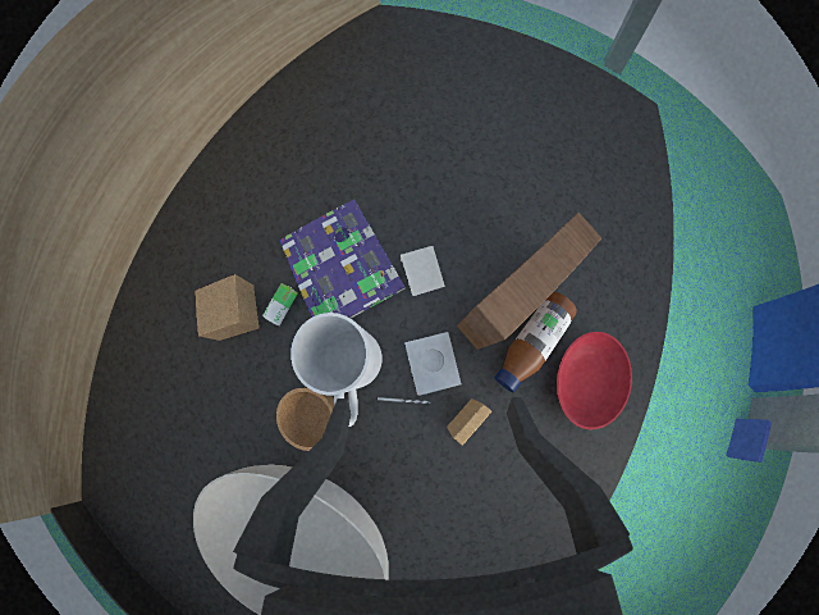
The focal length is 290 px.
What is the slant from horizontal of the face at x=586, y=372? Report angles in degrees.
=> 0
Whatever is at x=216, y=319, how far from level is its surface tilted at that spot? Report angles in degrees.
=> 0
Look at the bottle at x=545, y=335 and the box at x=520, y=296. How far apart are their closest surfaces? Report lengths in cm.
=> 1
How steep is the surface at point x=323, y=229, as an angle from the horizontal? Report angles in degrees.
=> 0
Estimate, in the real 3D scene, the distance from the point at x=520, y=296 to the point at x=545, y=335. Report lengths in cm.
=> 9
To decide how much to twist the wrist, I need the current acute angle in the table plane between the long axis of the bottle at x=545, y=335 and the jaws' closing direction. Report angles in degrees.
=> 49
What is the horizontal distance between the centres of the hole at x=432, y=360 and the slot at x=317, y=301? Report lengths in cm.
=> 16
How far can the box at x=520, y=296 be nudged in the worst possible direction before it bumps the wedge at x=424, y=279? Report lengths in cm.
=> 5
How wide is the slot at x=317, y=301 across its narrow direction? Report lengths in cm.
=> 1
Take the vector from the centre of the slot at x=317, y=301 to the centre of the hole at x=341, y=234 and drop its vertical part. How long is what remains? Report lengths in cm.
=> 9
